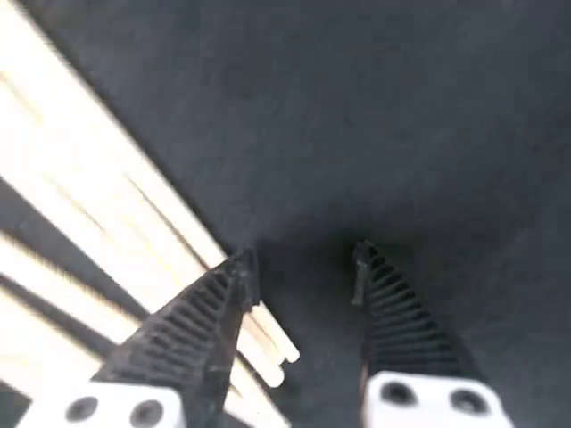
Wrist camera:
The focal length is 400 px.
**Question:** Compute the norm of the vector from the spot at pixel <171, 280> to the spot at pixel <518, 209>.
A: 27 mm
B: 112 mm
C: 14 mm
D: 55 mm
**Answer:** B: 112 mm

**Question:** Find which of the spot at pixel <188, 374> and the spot at pixel <518, 209> lies farther from the camera.
A: the spot at pixel <188, 374>
B: the spot at pixel <518, 209>
**Answer:** B: the spot at pixel <518, 209>

**Question:** The spot at pixel <171, 280> and the spot at pixel <351, 111>: which is further from the camera?
A: the spot at pixel <351, 111>
B: the spot at pixel <171, 280>
**Answer:** B: the spot at pixel <171, 280>

**Question:** Which one is less deep in the scene, the spot at pixel <268, 23> or the spot at pixel <348, 234>?
A: the spot at pixel <268, 23>
B: the spot at pixel <348, 234>
**Answer:** A: the spot at pixel <268, 23>

**Question:** Tell me the distance between the camera and the spot at pixel <527, 12>.
A: 104 mm
B: 150 mm
**Answer:** A: 104 mm

